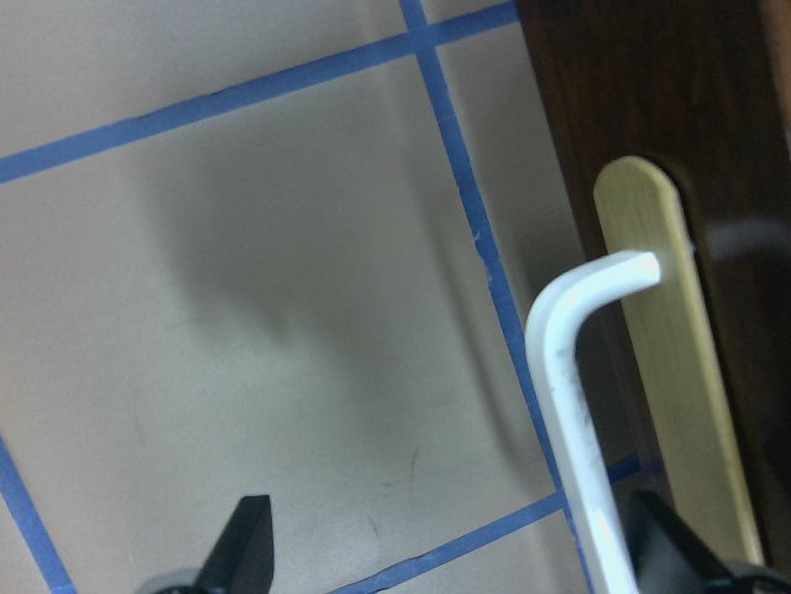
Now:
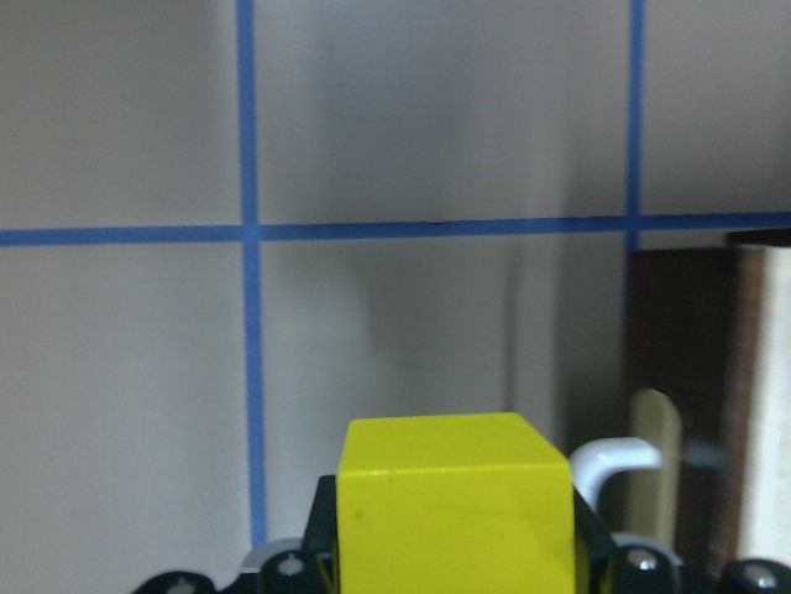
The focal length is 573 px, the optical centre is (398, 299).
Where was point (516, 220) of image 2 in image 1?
[260, 79]
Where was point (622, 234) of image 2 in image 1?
[415, 56]
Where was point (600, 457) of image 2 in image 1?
moved
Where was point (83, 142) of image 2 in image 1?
out of view
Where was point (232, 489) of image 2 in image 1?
[3, 556]
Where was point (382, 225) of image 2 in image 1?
[69, 142]
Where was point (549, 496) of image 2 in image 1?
moved
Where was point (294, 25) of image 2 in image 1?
out of view
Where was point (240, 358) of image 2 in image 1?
out of view
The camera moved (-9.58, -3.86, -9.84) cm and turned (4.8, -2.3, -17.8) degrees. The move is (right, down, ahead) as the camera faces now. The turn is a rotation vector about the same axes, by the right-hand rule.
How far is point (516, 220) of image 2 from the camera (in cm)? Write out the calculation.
Match in image 1: (260, 79)
Lens distortion: small
With the camera's turn undone = (260, 79) rotated by (-4.8, 2.3, 17.8) degrees = (351, 106)
Shift in x = 351 - 516 = -165 px
Pixels from centre = 351 - 398 = -47 px
Depth = (focal length * move right - pixels from centre * move ahead) / shift = (573 * (-9.58) - (-47) * (-9.84)) / (-165) = (-5489.34 - 462.48) / (-165) = -5951.82 / (-165) = 36.1 cm
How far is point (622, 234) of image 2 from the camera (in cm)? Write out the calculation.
Match in image 1: (415, 56)
Lens distortion: small
With the camera's turn undone = (415, 56) rotated by (-4.8, 2.3, 17.8) degrees = (501, 129)
Shift in x = 501 - 622 = -121 px
Pixels from centre = 501 - 398 = 103 px
Depth = (focal length * move right - pixels from centre * move ahead) / shift = (573 * (-9.58) - 103 * (-9.84)) / (-121) = (-5489.34 - (-1013.52)) / (-121) = -4475.82 / (-121) = 37.0 cm
